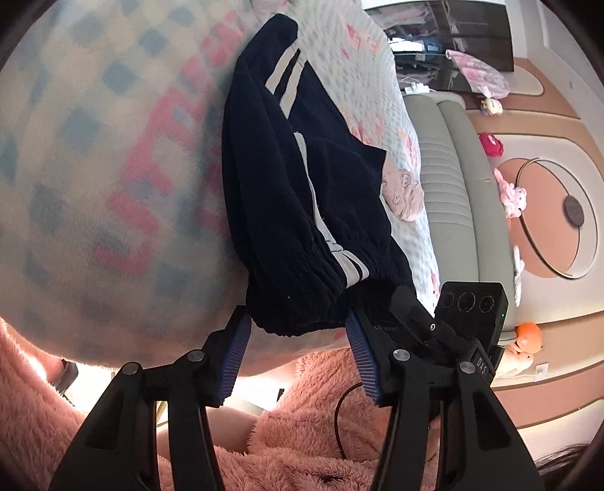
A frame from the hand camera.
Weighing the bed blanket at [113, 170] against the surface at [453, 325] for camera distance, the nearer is the bed blanket at [113, 170].
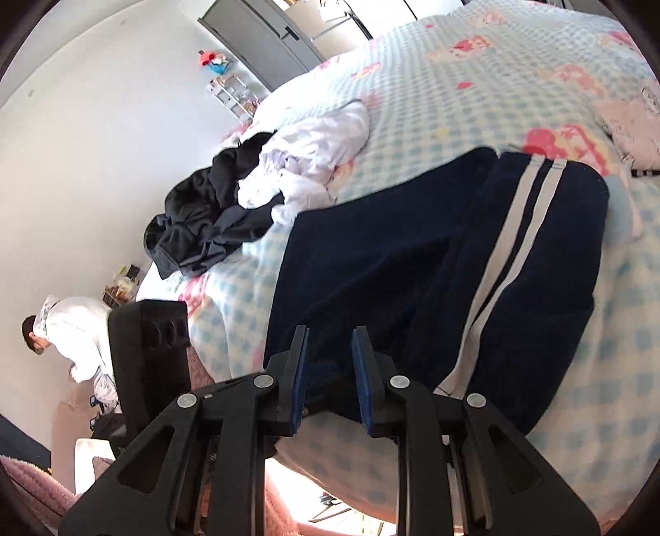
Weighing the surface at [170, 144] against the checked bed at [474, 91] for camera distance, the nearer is the checked bed at [474, 91].
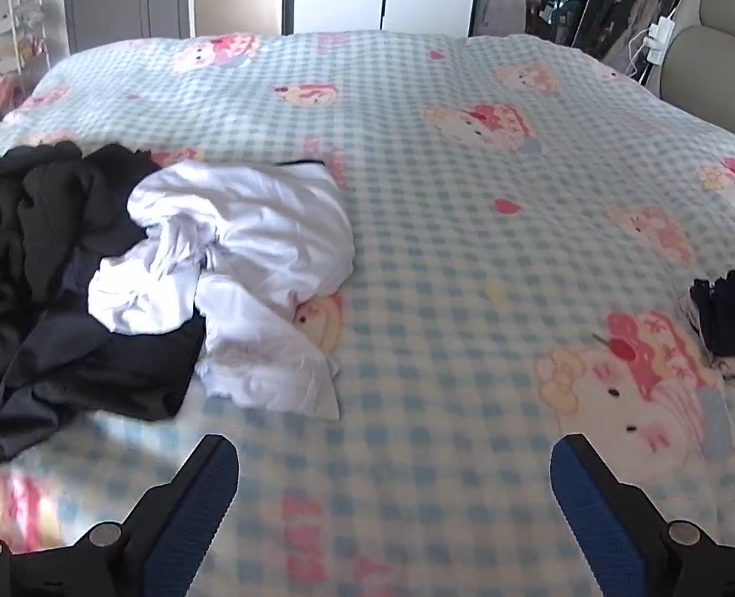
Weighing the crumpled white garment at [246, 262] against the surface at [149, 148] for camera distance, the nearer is the crumpled white garment at [246, 262].
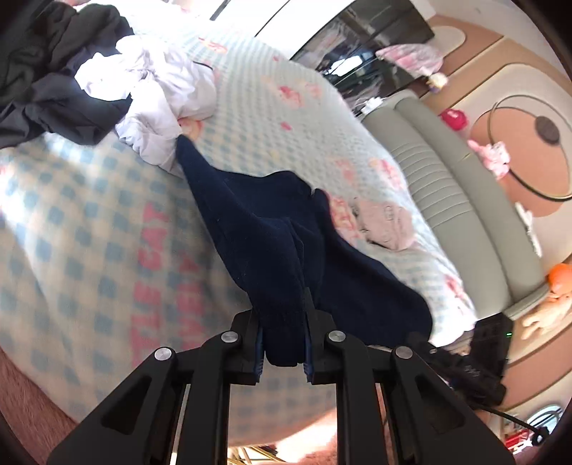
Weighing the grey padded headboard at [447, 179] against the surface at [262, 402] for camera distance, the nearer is the surface at [262, 402].
